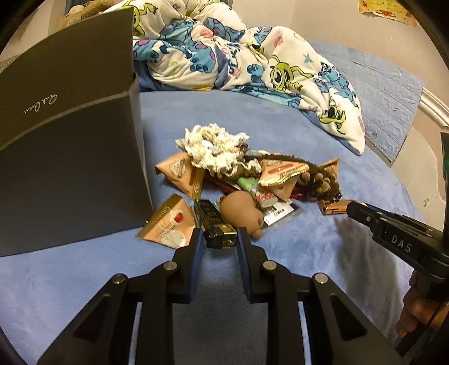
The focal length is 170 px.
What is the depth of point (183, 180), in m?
0.181
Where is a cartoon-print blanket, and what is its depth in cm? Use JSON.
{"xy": [190, 45], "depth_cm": 47.1}
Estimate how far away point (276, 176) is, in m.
0.164
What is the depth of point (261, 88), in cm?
56.9
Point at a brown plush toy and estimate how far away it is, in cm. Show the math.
Pixel: (237, 209)
Endpoints: (223, 198), (263, 223)
Size in the image = √((263 − 223)² + (223 − 198)²) = 47 px
Physical size ≈ 4.2 cm
Distance = focal length × physical size / size in the image = 170 × 4.2 / 47 = 15.2 cm
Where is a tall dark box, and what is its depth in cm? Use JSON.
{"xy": [73, 181], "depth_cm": 9.2}
